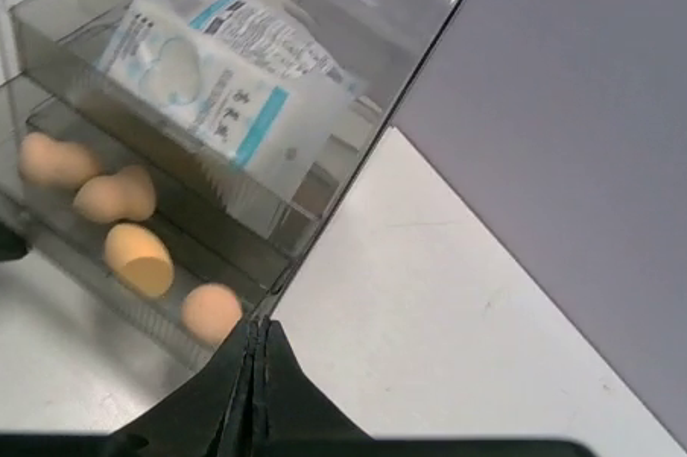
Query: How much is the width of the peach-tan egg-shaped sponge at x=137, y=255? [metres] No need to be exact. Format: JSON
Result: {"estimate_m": 0.03}
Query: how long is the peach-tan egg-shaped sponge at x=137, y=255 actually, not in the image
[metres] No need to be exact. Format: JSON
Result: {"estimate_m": 0.05}
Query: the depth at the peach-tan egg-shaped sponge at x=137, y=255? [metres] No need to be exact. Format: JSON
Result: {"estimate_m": 0.38}
